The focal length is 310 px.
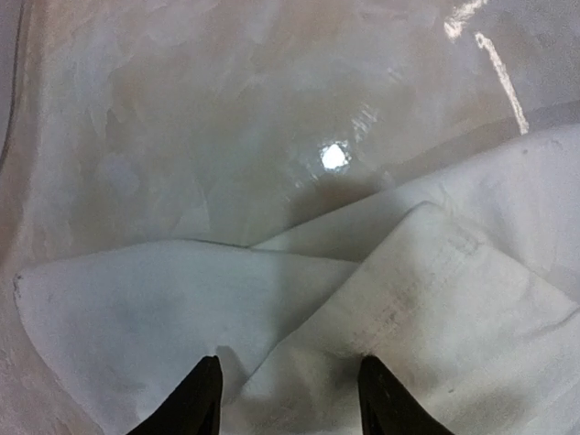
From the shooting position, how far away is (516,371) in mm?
82

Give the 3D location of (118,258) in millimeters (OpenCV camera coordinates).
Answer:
(-68, 17, 111)

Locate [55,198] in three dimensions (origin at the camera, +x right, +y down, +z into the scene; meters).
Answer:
(-0.118, -0.009, 0.126)

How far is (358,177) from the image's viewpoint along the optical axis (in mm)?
104

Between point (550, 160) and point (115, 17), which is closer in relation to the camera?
point (550, 160)

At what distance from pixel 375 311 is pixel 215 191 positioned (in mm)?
69

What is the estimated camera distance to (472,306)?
8.4 cm

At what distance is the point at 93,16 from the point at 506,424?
0.270 m

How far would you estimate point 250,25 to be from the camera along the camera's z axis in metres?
0.107

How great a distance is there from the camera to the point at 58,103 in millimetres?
124

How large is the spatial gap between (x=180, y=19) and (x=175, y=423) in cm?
14.5

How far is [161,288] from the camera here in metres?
0.106

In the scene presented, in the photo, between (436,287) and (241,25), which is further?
(241,25)

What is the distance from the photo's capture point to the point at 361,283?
9.0cm

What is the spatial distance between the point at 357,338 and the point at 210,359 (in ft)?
0.152

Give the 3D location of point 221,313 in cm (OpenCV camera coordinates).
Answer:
(-2.4, 3.3, 10.2)

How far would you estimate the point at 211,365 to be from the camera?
0.278 feet

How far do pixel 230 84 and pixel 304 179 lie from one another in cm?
4.6

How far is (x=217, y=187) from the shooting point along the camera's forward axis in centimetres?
11.2

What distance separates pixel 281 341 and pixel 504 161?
100mm
